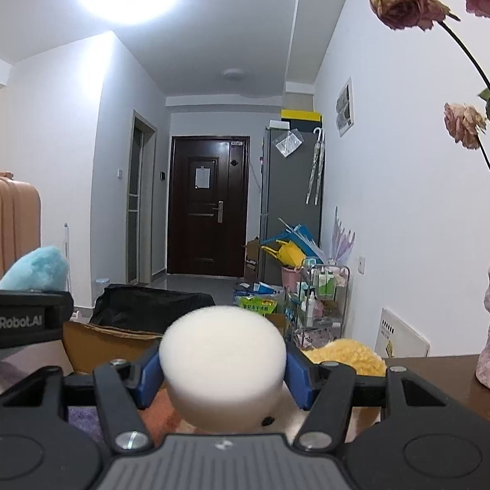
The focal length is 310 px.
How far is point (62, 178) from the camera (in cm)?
244.8
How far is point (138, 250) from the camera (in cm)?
389.5
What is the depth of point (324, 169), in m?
2.630
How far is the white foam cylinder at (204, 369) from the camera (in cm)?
12.2
